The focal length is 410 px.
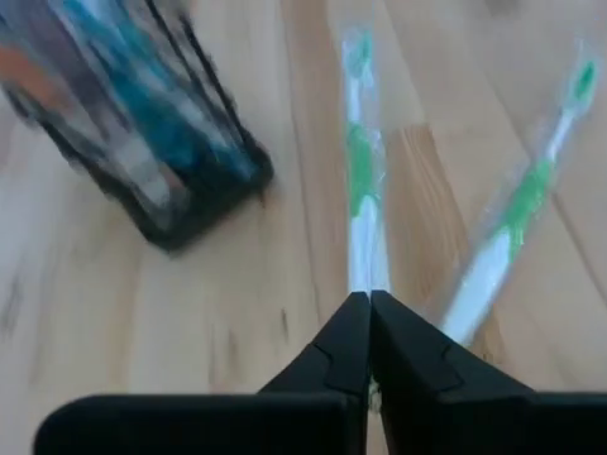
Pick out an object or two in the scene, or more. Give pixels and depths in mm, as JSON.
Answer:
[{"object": "green-and-white toothbrush", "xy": [361, 164], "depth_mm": 229}]

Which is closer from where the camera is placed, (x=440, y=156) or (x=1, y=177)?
(x=440, y=156)

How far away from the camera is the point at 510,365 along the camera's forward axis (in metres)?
0.16

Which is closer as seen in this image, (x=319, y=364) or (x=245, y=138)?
(x=319, y=364)

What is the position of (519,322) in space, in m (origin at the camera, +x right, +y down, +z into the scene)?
(0.091, 0.040, 0.164)

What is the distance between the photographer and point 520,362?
6.17 inches

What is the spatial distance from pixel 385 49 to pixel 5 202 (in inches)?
11.17

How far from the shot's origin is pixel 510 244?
0.18m

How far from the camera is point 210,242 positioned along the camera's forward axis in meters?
0.23

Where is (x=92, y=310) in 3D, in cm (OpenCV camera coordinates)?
(-11.3, 4.5, 22.8)

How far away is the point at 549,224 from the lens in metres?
0.18

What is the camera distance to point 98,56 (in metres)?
0.16

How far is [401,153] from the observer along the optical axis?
0.23m

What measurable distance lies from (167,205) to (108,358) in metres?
0.08

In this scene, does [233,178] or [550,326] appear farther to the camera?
[233,178]

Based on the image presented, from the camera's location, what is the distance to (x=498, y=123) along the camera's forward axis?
0.724 feet

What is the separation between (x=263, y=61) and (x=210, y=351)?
21.5 centimetres

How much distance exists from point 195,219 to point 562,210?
184 millimetres
